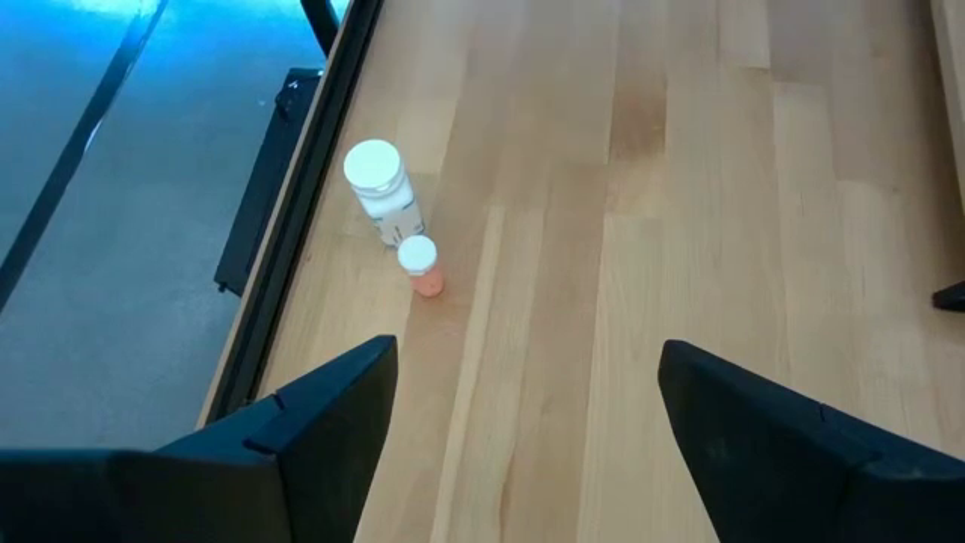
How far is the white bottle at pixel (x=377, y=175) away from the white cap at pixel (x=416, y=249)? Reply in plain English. The distance from the white bottle at pixel (x=377, y=175) to the white cap at pixel (x=416, y=249) is 5.6 centimetres.
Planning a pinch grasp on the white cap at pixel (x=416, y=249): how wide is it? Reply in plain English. The white cap at pixel (x=416, y=249) has a width of 2.5 centimetres.
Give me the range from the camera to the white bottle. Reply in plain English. The white bottle appears at a camera distance of 32.7 centimetres.
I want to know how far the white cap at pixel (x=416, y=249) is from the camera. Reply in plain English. The distance between the lens and the white cap at pixel (x=416, y=249) is 32.9 centimetres.
